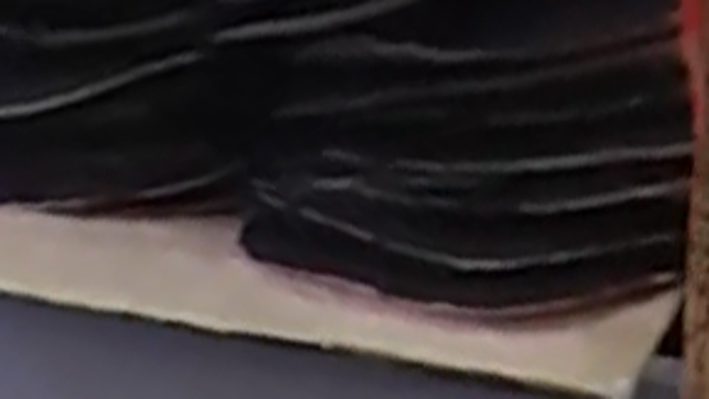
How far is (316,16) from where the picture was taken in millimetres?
831

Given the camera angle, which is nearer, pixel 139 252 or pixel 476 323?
pixel 476 323

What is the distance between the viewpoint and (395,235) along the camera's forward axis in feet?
2.85

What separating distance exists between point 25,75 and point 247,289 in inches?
7.20

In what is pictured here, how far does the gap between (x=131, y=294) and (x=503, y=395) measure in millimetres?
214

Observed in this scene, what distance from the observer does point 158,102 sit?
1.00 meters

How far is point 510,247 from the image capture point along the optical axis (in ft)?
2.77

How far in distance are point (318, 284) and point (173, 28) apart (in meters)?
0.19

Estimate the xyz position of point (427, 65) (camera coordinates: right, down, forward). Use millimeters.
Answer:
(40, -75, 862)

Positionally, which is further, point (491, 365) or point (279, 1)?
point (279, 1)

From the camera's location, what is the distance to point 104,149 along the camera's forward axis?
1041 millimetres

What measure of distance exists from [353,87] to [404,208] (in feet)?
0.26

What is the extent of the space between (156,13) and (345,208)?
0.579 feet

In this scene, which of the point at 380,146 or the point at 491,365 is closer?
the point at 491,365

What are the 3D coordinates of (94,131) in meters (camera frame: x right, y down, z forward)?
(-0.177, -0.046, 1.044)

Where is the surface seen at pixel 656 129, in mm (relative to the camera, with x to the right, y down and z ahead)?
(158, -37, 818)

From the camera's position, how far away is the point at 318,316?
817mm

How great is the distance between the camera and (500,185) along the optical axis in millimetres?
846

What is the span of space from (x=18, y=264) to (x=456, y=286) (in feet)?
0.86

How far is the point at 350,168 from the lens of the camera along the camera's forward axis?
35.04 inches

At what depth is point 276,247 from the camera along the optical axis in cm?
89.3
